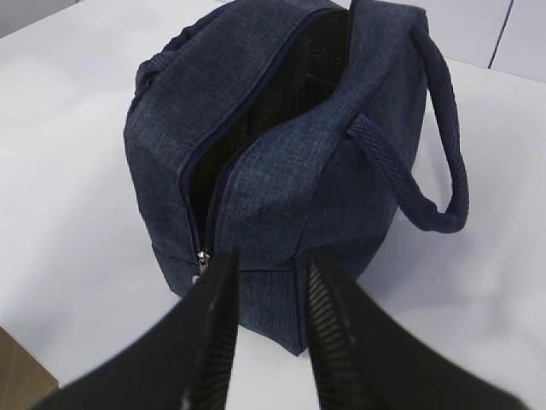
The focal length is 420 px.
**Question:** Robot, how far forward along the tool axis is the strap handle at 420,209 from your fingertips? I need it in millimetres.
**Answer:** about 103 mm

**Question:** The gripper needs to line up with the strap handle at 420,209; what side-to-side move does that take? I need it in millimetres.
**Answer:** 84 mm right

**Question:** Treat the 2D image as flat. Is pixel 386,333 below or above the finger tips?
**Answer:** below

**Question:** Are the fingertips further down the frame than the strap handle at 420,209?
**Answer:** yes

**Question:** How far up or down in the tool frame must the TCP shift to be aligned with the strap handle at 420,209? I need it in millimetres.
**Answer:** 32 mm down

